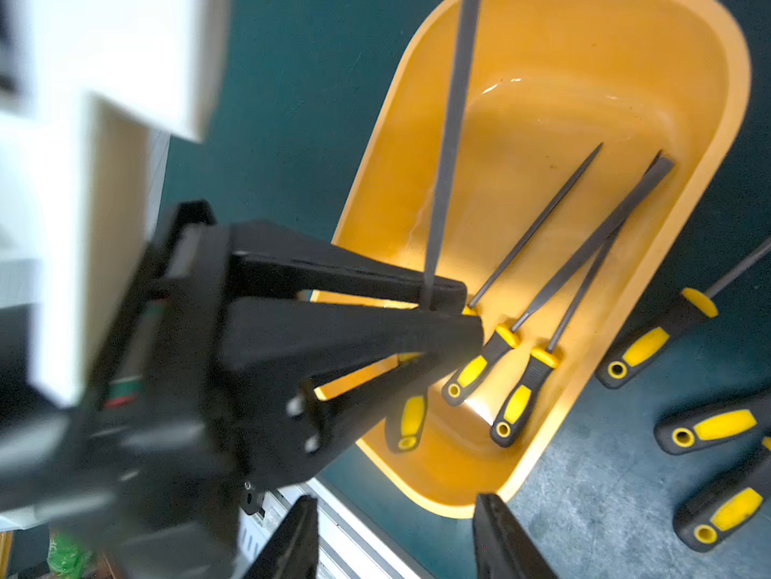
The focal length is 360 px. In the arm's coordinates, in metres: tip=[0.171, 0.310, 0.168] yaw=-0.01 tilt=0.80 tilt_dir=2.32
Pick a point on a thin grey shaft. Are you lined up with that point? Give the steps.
Thin grey shaft: pixel (765, 247)
Spot straight below the gripper: (528, 427)
Gap right in the picture ≈ 0.110 m
Gap up in the picture ≈ 0.091 m
Picture right, in the arm's axes = (cos(yaw), sin(yaw)) = (cos(-0.01), sin(-0.01)) = (1.000, -0.010)
Picture up, in the arm's axes = (-sin(yaw), cos(yaw)) = (0.010, 1.000)
Move = gap right × picture right + gap up × picture up = 0.110 × (1.000, -0.010) + 0.091 × (0.010, 1.000) = (0.111, 0.090) m
Target = tip + move = (0.171, 0.310) + (0.111, 0.090) = (0.282, 0.400) m
Length of the move = √(0.111² + 0.090²) = 0.143 m
Lined up (within 0.02 m)? 0.143 ≥ 0.02, so no
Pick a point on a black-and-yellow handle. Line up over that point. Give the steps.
Black-and-yellow handle: pixel (723, 506)
Spot straight below the gripper: (528, 427)
Gap right in the picture ≈ 0.088 m
Gap up in the picture ≈ -0.024 m
Picture right, in the arm's axes = (cos(yaw), sin(yaw)) = (cos(-0.01), sin(-0.01)) = (1.000, -0.010)
Picture up, in the arm's axes = (-sin(yaw), cos(yaw)) = (0.010, 1.000)
Move = gap right × picture right + gap up × picture up = 0.088 × (1.000, -0.010) + (-0.024) × (0.010, 1.000) = (0.088, -0.025) m
Target = tip + move = (0.171, 0.310) + (0.088, -0.025) = (0.259, 0.285) m
Length of the move = √(0.088² + (-0.025)²) = 0.091 m
Already lined up (within 0.02 m)? 0.091 ≥ 0.02, so no
